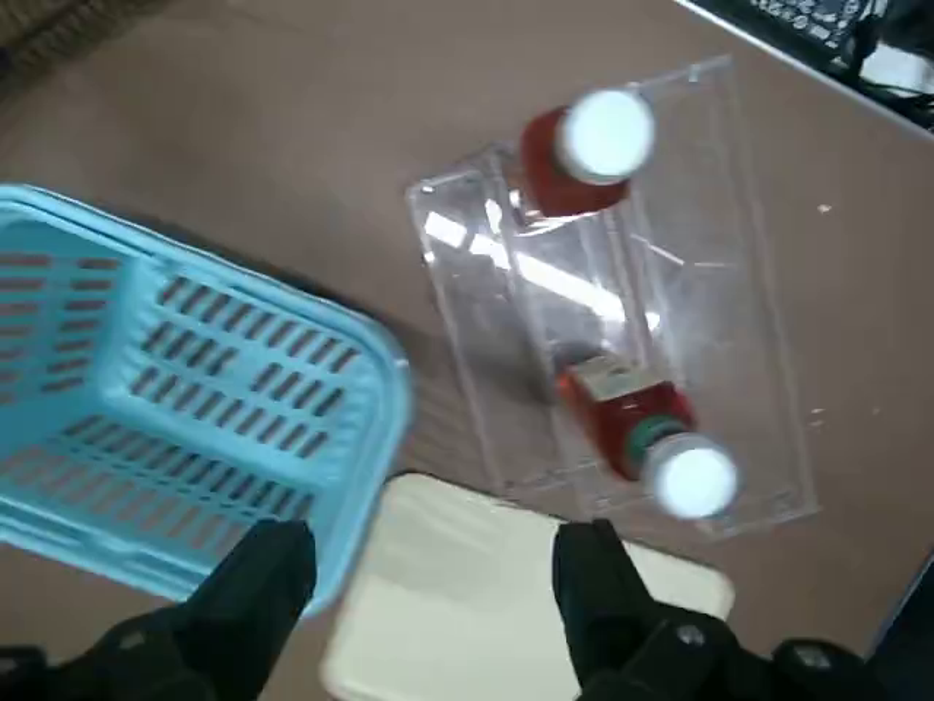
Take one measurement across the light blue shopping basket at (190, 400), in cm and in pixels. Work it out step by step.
Real size: about 23.3 cm
Edge pixels: (107, 576), (220, 258)
Size in pixels = sqrt((220 - 107)^2 + (576 - 258)^2) = 337 px
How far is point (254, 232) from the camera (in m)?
0.526
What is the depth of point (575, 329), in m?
0.542
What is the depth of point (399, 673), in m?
0.598
